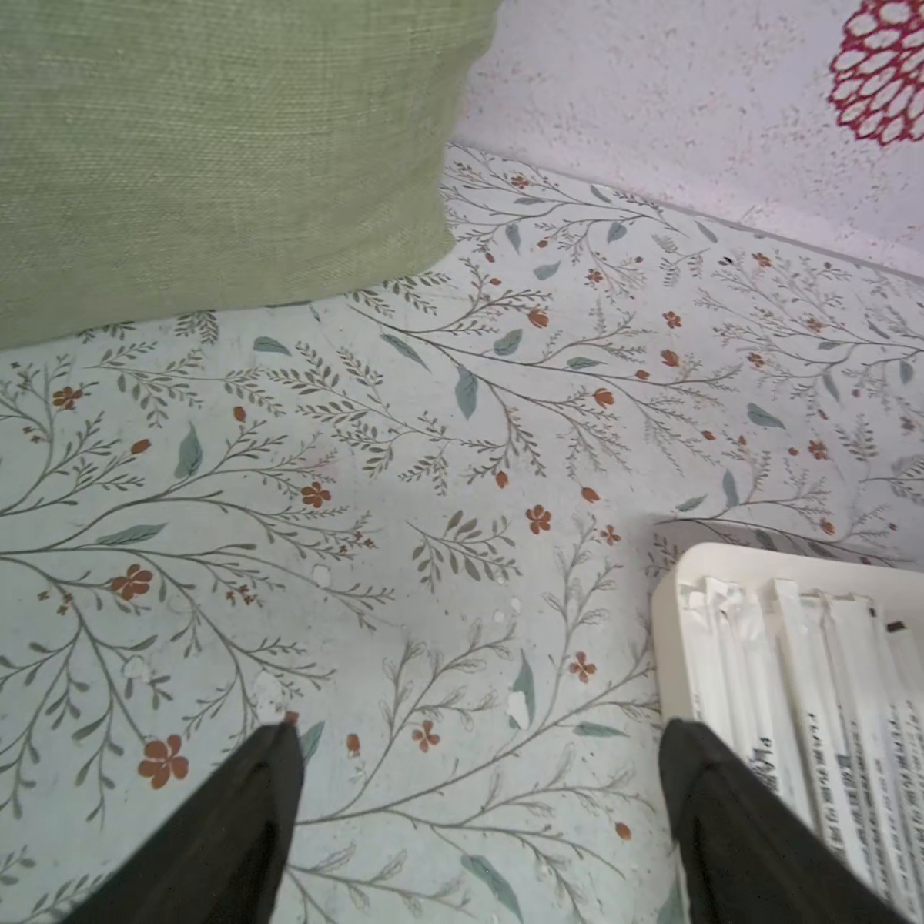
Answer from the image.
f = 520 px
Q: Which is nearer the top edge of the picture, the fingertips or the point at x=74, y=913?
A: the fingertips
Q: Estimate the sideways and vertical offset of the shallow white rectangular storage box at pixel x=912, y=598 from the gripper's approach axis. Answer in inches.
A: 9.7 inches to the right and 4.8 inches down
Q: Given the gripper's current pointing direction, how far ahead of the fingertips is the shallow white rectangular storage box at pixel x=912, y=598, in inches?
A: 6.9 inches
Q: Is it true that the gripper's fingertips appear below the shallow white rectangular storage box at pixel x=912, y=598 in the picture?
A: yes
